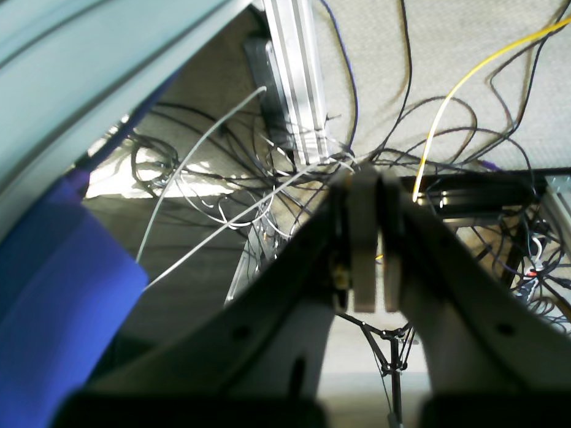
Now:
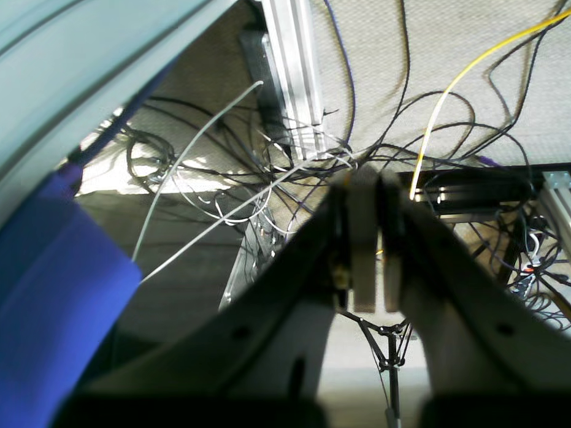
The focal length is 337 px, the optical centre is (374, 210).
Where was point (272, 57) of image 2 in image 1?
[275, 64]
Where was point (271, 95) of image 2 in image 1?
[274, 100]
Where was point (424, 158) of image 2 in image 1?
[427, 162]
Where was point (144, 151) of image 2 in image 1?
[148, 155]
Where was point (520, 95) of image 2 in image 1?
[522, 101]
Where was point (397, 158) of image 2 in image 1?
[400, 162]
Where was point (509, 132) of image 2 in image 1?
[511, 137]
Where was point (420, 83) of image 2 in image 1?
[422, 89]
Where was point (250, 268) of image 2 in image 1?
[253, 272]
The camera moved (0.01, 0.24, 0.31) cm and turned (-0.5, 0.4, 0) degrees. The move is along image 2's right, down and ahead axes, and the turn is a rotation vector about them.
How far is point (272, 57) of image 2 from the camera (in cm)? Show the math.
Same point in image 1: (275, 64)
Lens distortion: small
Corrected for the turn = (275, 64) rotated by (0.5, -0.4, 0) degrees = (272, 60)
Parallax in y = 60 - 57 = 3 px, too small to triangulate
Depth ≈ 51.3 cm
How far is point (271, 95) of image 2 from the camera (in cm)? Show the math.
Same point in image 1: (274, 100)
Lens distortion: small
Corrected for the turn = (274, 100) rotated by (0.5, -0.4, 0) degrees = (271, 97)
Parallax in y = 97 - 95 = 2 px, too small to triangulate
Depth ≈ 56.0 cm
